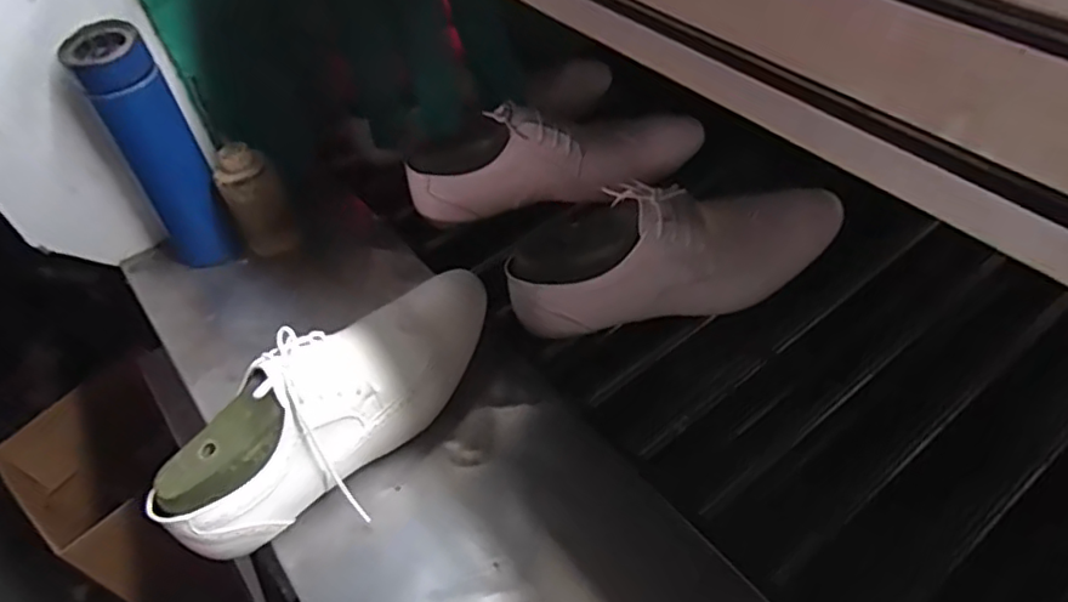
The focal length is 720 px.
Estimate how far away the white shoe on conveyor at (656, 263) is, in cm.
62.9
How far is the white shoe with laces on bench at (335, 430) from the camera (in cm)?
52.6
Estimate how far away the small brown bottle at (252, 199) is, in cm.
68.5
